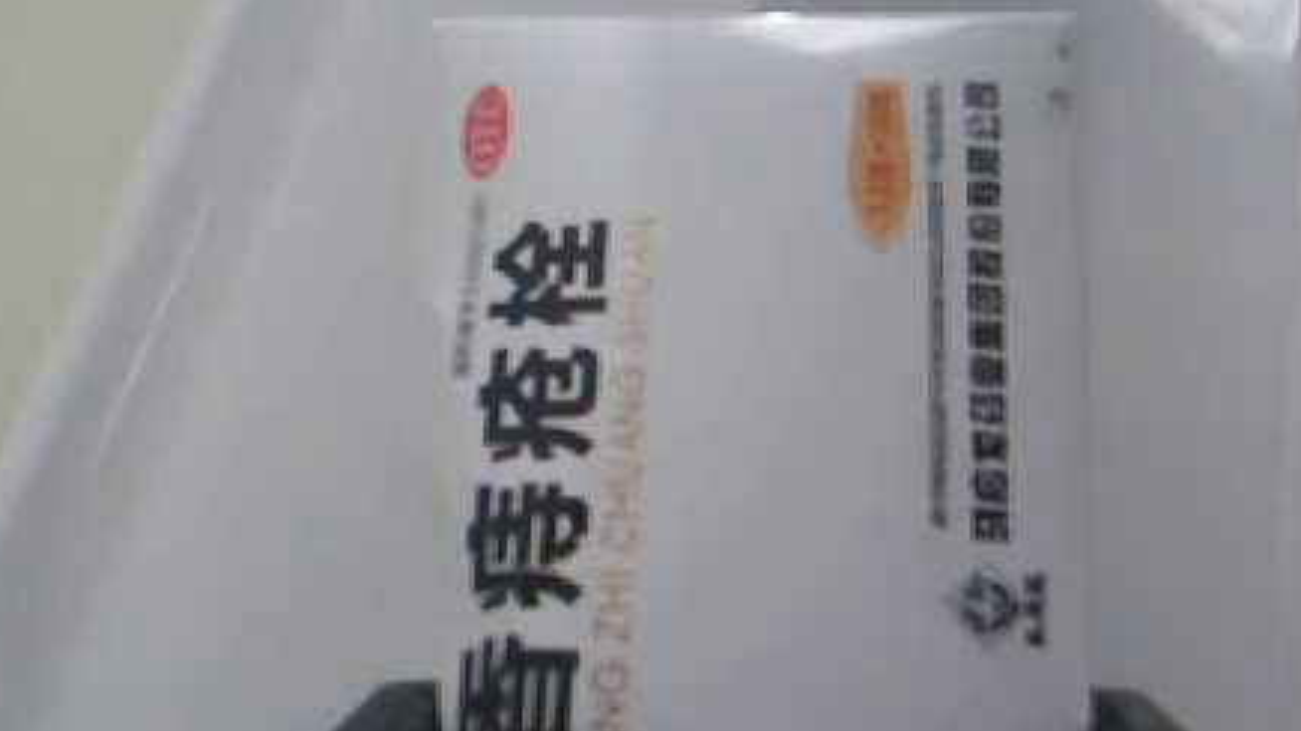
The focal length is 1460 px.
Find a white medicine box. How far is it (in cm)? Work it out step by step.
Pixel: (768, 562)
Edges: (446, 599), (1084, 599)
Size in the image = 1084 - 446 = 638 px
Actual size ≈ 4.8 cm
Distance from the camera = focal length * actual size / size in the image = 1460 * 4.8 / 638 = 11.0 cm
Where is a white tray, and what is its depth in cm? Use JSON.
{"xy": [1275, 201], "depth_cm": 21.9}
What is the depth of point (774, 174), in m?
0.119
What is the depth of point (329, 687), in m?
0.209
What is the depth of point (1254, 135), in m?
0.224
